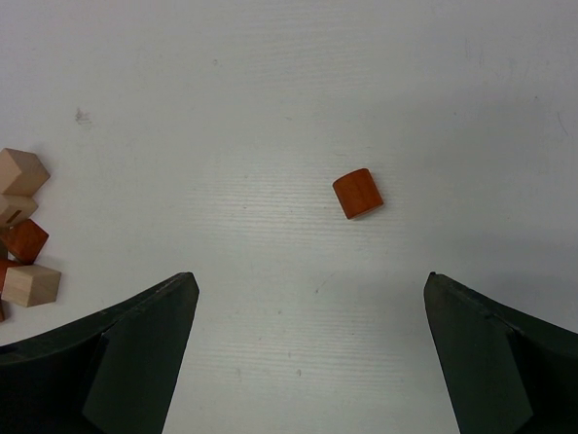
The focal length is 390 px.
1. If a sideways scanning beam hits the block group seen at x=24, y=239 after the lone reddish-brown block seen at x=357, y=193, is it travelling toward the left or right?
Left
2. Which half of the photo, right or left, would you crop off to get rid of the block group seen at x=24, y=239?
Left
